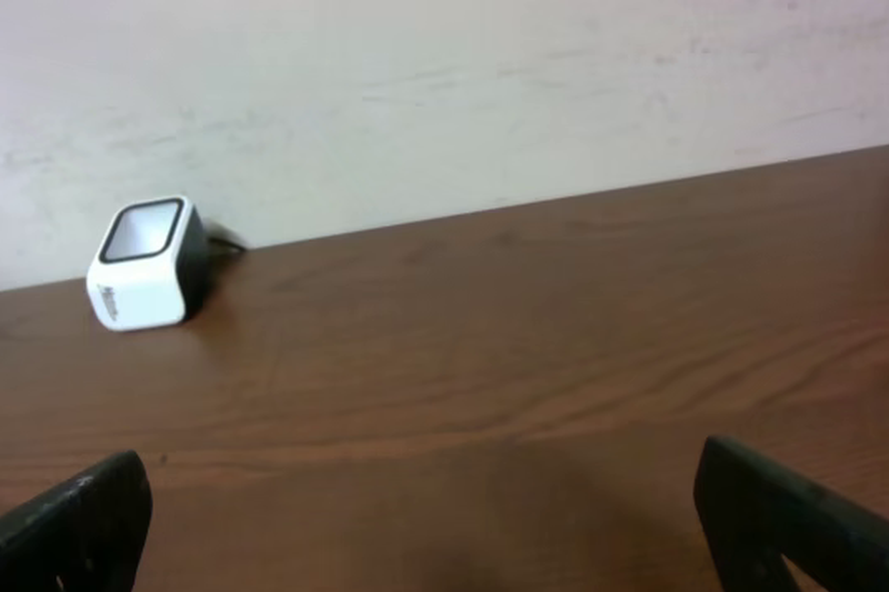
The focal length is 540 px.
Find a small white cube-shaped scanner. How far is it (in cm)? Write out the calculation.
Position in the image: (147, 275)
Edge pixels: (88, 273), (208, 256)
Apparent size = √((208 - 88)² + (273 - 256)²) = 121 px
Real size ≈ 10.8 cm
Distance from the camera = focal length × real size / apparent size = 540 × 10.8 / 121 = 48.2 cm
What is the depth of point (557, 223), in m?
0.546
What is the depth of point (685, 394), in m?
0.321
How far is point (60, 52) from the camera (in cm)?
51.4
